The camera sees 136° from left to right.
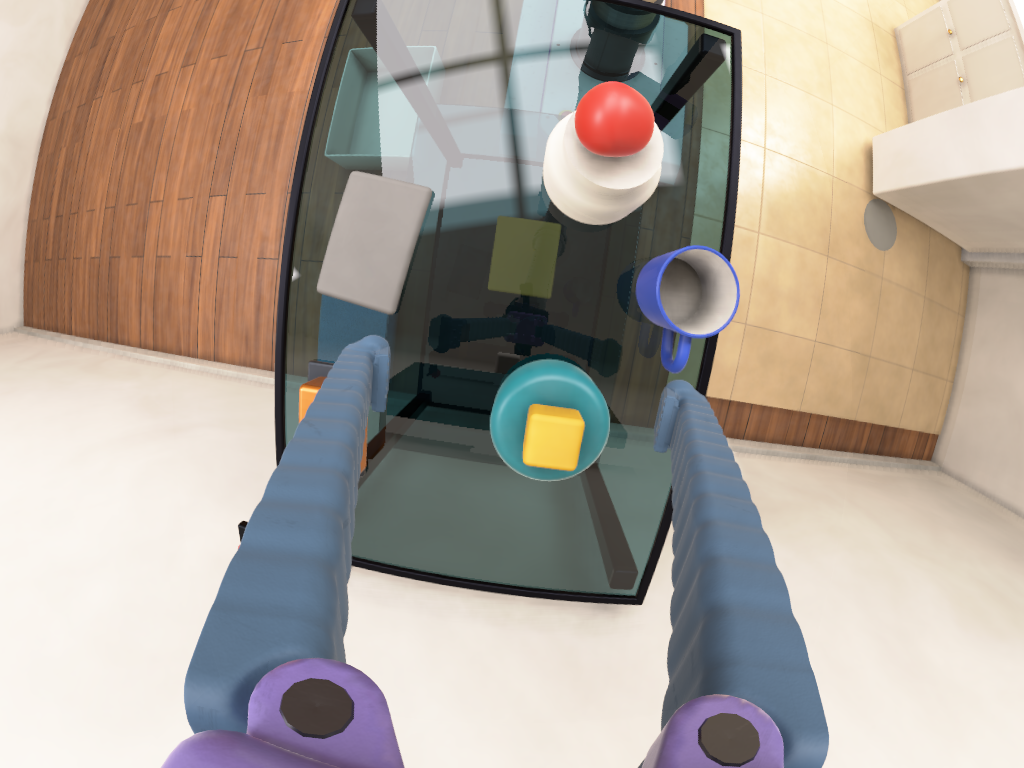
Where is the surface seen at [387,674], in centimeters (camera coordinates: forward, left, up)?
(35.4, 12.5, -29.2)

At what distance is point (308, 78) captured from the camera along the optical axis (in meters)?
1.10

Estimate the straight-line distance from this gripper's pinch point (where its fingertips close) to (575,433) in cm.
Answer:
6.5

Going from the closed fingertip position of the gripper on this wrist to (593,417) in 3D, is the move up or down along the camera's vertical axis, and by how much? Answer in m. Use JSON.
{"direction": "down", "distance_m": 0.026}

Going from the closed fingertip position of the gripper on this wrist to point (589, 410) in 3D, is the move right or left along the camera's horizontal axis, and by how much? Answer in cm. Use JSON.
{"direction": "right", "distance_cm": 5.9}

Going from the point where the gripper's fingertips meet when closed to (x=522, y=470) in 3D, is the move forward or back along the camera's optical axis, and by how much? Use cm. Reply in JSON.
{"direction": "forward", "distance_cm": 8.7}

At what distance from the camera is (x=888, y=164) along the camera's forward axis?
945mm

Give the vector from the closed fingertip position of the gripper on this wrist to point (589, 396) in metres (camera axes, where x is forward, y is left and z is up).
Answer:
(0.070, -0.058, -0.007)

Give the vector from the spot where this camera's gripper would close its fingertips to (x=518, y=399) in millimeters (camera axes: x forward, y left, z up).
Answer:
(73, 3, -10)

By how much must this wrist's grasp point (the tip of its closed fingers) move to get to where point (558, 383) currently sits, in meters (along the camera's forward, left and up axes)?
(0.068, -0.031, 0.004)

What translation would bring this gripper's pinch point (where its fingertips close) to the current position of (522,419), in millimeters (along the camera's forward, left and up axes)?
(76, 0, -27)

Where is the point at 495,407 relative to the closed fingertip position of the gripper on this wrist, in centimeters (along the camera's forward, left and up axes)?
(8.1, 2.4, -1.7)

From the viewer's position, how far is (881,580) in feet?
1.77

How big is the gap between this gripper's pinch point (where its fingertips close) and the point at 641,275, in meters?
0.17

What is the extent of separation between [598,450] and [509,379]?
0.342ft

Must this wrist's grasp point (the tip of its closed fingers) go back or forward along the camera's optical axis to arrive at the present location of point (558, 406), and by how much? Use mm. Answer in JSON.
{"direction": "forward", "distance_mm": 73}

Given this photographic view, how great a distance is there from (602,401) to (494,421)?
0.321 feet

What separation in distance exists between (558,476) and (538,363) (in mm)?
106

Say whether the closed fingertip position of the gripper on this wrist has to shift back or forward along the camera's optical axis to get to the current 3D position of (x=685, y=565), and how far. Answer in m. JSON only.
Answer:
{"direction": "back", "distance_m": 0.194}

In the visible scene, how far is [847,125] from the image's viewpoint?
1.04 meters
